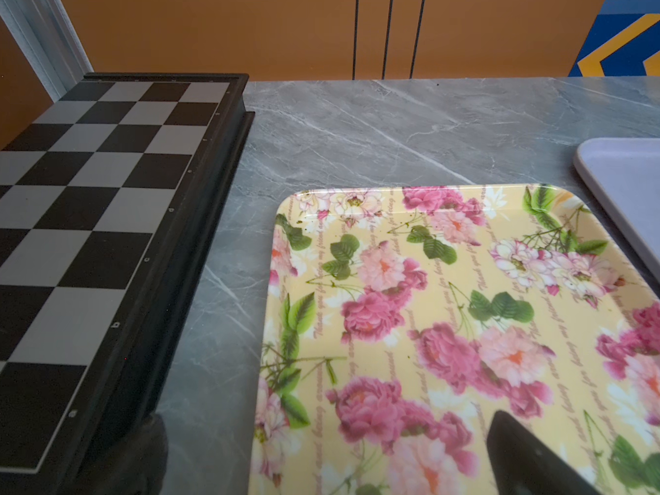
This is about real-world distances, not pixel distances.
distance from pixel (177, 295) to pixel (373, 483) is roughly 5.4 inches
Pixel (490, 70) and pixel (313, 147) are 10.6 inches apart.
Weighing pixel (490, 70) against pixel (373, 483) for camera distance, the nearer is pixel (373, 483).
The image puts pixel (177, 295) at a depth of 7.6 inches.
